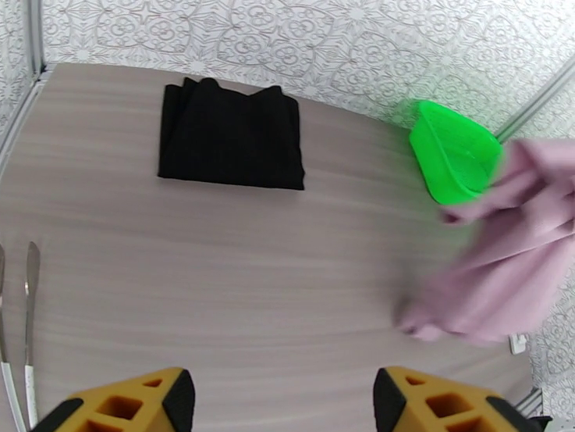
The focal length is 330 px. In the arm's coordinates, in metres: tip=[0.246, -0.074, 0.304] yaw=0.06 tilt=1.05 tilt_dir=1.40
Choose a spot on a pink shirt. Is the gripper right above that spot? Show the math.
Pink shirt: pixel (497, 250)
Going straight down, the gripper lands at: (180, 393)
Offset right in the image: about 0.272 m
Offset up in the image: about 0.120 m
Image right, in the arm's axes = (cos(yaw), sin(yaw)) = (cos(0.06), sin(0.06)) = (0.998, 0.060)
Image up, in the arm's axes = (-sin(yaw), cos(yaw)) = (-0.060, 0.998)
Move = offset right * image right + offset up * image up = 0.272 * (0.998, 0.060) + 0.120 * (-0.060, 0.998) = (0.264, 0.136) m
Goal = tip + move = (0.246, -0.074) + (0.264, 0.136) = (0.510, 0.062) m
Length of the move = sqrt(0.264^2 + 0.136^2) = 0.297 m
Lined up (within 0.02 m)? 0.297 >= 0.02, so no
